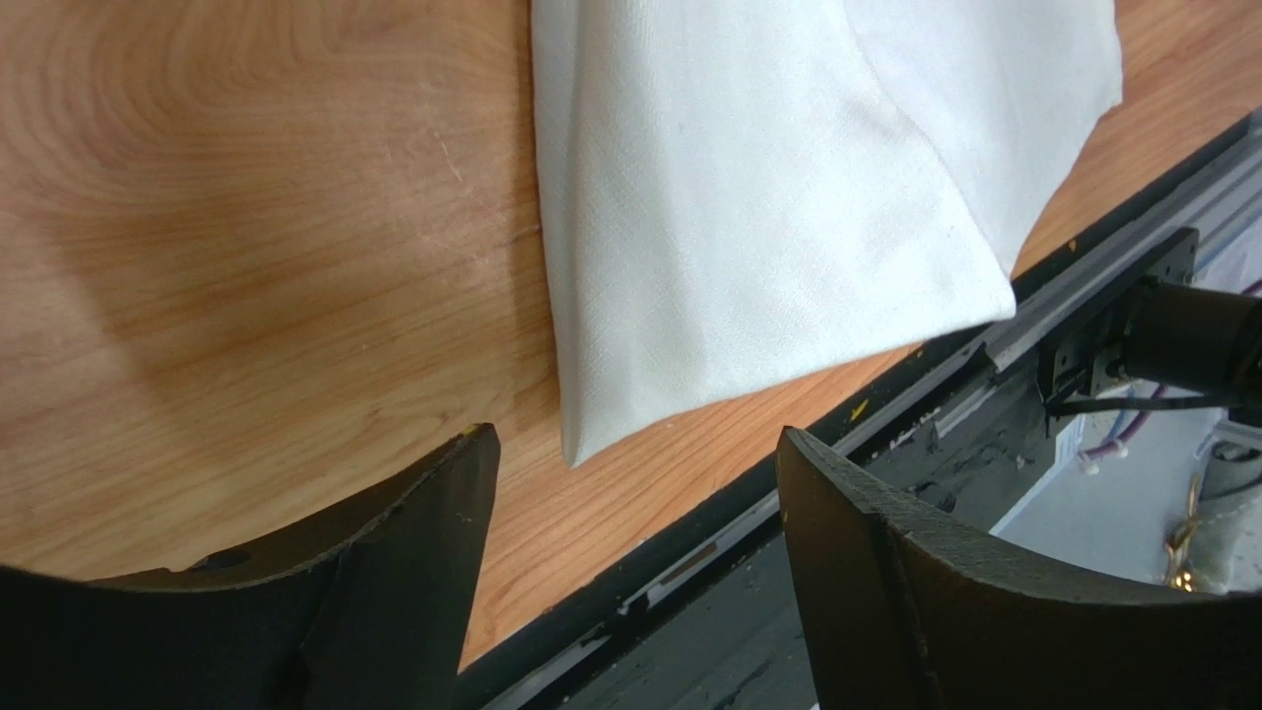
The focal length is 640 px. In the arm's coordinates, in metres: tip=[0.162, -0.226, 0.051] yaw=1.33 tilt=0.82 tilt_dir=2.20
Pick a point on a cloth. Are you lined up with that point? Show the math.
Cloth: pixel (808, 151)
Going straight down, the gripper lands at: (559, 396)
Offset right in the picture ≈ 0.099 m
Offset up in the picture ≈ 0.068 m
Picture right, in the arm's axes = (cos(yaw), sin(yaw)) = (cos(1.33), sin(1.33)) = (0.238, 0.971)
Picture up, in the arm's axes = (-sin(yaw), cos(yaw)) = (-0.971, 0.238)
Move = offset right × picture right + offset up × picture up = 0.099 × (0.238, 0.971) + 0.068 × (-0.971, 0.238) = (-0.042, 0.112) m
Goal = tip + move = (0.162, -0.226) + (-0.042, 0.112) = (0.120, -0.114) m
Length of the move = √((-0.042)² + 0.112²) = 0.120 m
Lined up (within 0.02 m)? 0.120 ≥ 0.02, so no
